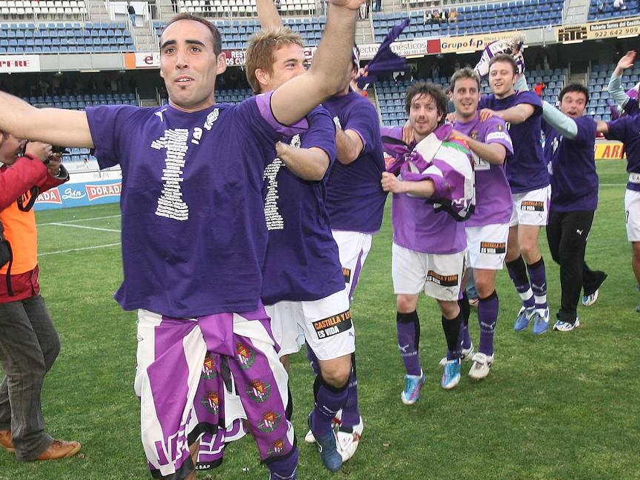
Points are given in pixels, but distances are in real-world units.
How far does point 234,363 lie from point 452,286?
2674 mm

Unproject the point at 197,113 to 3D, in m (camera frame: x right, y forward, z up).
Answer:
(-0.49, 2.88, 0.51)

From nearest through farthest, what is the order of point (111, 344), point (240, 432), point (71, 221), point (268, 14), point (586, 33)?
1. point (240, 432)
2. point (268, 14)
3. point (111, 344)
4. point (71, 221)
5. point (586, 33)

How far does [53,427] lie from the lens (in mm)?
5132

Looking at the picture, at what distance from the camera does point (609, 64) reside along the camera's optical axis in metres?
35.5

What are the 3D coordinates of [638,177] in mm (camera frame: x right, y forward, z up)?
(3269, 7404, 638)

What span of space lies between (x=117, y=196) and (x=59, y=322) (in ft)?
53.9

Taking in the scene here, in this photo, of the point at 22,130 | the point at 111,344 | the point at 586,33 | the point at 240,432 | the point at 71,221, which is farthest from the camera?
the point at 586,33

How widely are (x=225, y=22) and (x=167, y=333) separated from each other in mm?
34075

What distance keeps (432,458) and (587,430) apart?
1.07m

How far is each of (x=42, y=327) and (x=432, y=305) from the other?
4620 millimetres

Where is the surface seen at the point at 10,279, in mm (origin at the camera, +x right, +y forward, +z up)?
(-1921, 4373, -246)

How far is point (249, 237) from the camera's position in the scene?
288 centimetres

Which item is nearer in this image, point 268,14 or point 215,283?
point 215,283

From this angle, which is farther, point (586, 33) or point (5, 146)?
point (586, 33)

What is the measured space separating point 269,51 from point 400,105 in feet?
106

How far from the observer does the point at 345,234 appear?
4592 mm

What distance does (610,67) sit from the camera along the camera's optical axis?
35293 millimetres

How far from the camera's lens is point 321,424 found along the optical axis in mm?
4102

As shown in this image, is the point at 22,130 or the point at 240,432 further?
the point at 240,432

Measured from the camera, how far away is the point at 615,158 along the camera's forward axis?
2596 cm

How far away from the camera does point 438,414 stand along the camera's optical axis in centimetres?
500

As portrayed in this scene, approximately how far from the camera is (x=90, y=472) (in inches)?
172
